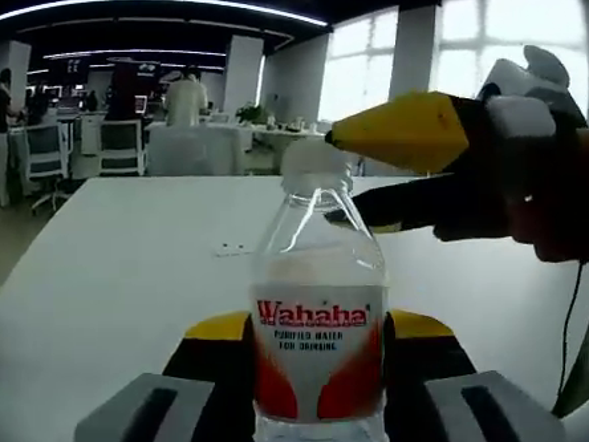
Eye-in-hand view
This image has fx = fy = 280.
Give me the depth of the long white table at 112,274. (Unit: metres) 0.420 metres
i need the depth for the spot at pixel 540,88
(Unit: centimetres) 10.3 centimetres
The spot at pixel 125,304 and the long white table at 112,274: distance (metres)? 0.094 metres
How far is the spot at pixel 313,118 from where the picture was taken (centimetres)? 475.3 centimetres
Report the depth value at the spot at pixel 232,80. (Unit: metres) 5.310 metres
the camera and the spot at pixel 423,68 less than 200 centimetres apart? nope
